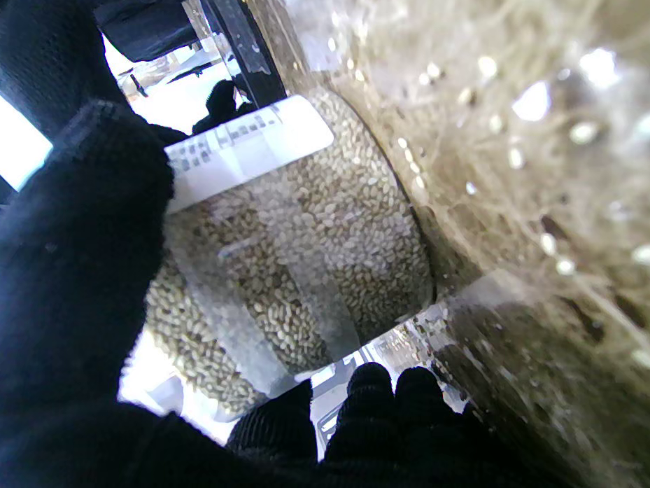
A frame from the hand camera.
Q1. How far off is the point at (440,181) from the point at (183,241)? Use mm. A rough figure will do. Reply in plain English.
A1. Best guess: 55 millimeters.

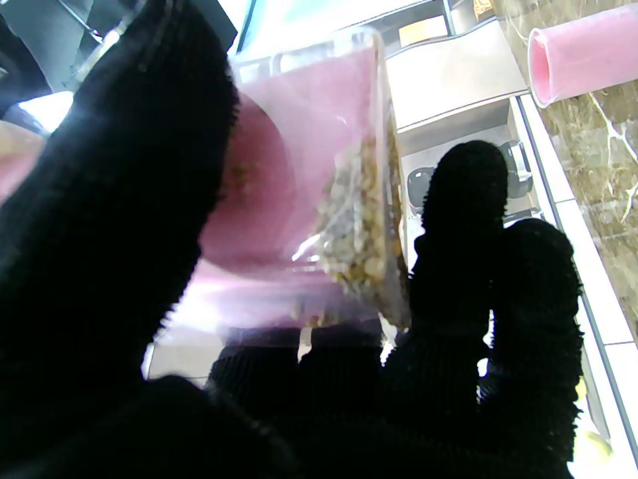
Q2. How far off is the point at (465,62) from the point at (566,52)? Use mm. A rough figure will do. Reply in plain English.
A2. Best guess: 686 millimeters.

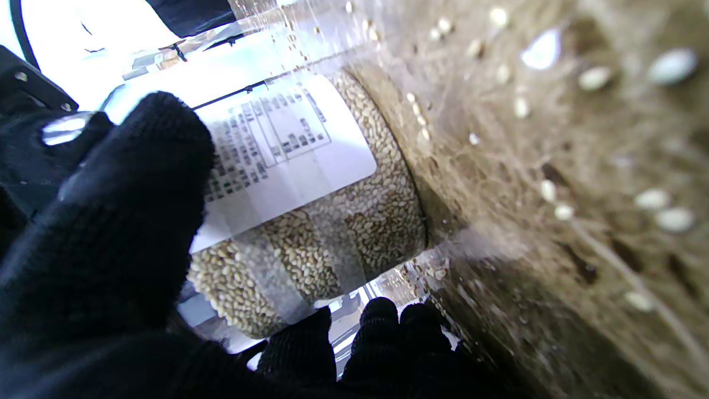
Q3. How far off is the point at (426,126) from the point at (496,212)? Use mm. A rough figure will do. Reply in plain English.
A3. Best guess: 27 millimeters.

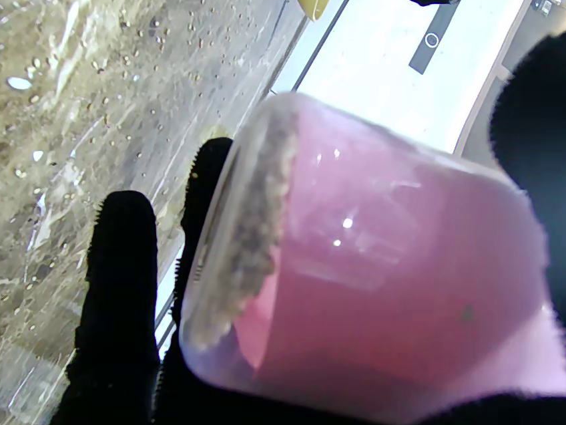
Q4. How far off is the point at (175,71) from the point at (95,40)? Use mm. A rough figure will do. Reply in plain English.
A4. Best guess: 85 millimeters.

